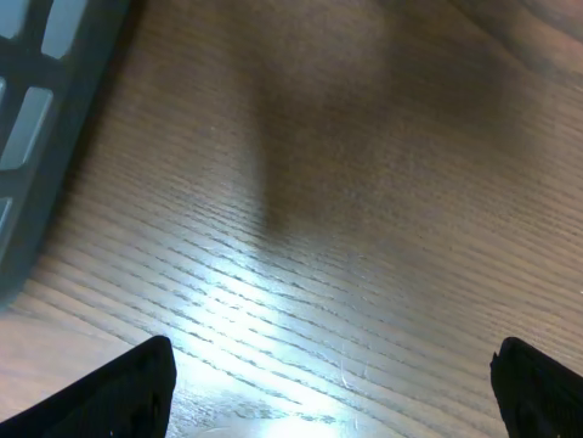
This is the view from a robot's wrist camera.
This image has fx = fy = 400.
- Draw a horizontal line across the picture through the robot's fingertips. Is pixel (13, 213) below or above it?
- In the picture, pixel (13, 213) is above the robot's fingertips.
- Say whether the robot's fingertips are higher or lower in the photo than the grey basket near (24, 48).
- In the photo, the robot's fingertips appear lower than the grey basket near (24, 48).
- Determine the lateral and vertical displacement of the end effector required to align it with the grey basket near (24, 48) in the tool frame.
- The gripper should go 3.4 in to the left and 2.6 in up.
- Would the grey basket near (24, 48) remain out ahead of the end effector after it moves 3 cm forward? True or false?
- True
